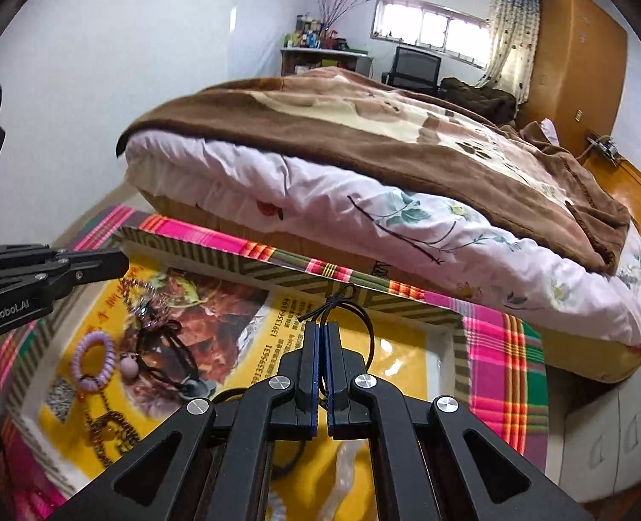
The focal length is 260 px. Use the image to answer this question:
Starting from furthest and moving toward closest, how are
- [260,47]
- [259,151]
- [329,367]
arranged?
1. [260,47]
2. [259,151]
3. [329,367]

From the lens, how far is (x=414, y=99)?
1.312 m

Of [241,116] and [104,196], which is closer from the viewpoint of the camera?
[241,116]

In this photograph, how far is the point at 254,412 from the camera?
6.0 cm

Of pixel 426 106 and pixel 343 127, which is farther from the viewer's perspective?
pixel 426 106

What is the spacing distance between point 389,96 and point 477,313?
3.926ft

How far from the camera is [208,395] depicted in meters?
0.148

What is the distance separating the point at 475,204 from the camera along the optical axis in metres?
0.456

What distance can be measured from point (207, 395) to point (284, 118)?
68.5 cm

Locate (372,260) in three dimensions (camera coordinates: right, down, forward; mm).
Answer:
(98, -1, 487)

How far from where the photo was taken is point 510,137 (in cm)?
120.6

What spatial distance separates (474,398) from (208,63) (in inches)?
76.67

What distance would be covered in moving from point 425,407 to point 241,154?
1.782 feet

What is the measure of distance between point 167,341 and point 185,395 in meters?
0.047

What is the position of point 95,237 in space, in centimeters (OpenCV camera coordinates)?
(-28.8, -3.1, 24.3)

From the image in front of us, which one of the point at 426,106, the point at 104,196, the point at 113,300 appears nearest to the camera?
the point at 113,300

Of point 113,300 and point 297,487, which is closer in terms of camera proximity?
point 297,487

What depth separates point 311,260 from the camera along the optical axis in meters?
0.249

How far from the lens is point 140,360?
15.4 centimetres

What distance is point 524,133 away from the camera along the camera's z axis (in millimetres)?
1198

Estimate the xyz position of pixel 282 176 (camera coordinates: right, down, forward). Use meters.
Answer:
(-0.073, -0.161, 0.481)

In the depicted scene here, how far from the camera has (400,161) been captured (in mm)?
543

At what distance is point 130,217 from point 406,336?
34.6 cm
